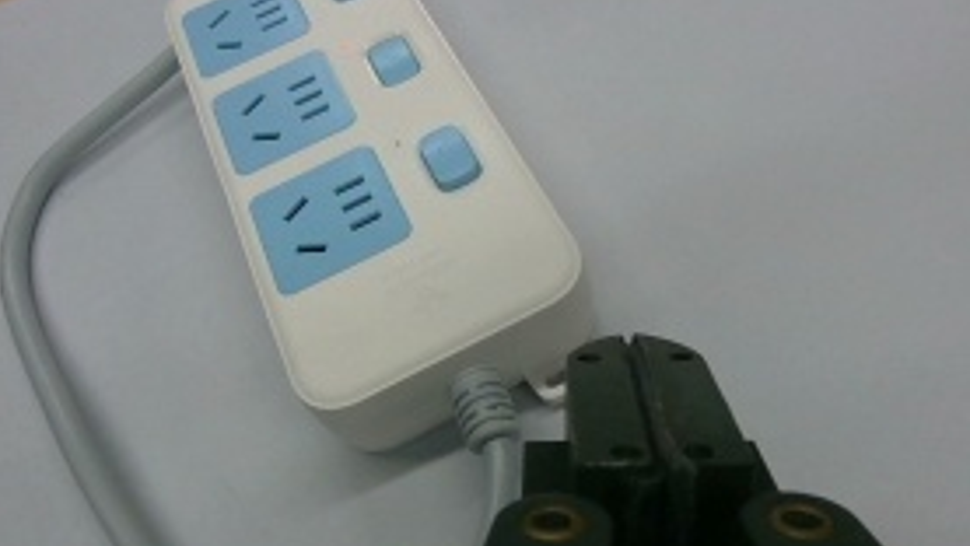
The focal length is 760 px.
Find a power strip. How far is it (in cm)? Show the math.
Position in the image: (369, 190)
Edge pixels: (238, 231), (506, 137)
Span in pixels = sqrt((506 - 238)**2 + (231 - 137)**2) = 284 px
Real span ~ 7.0 cm
Depth = focal length * real span / span in pixels = 760 * 7.0 / 284 = 18.7 cm
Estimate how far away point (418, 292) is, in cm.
17.0
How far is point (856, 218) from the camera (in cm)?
19.8
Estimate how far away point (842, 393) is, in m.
0.18
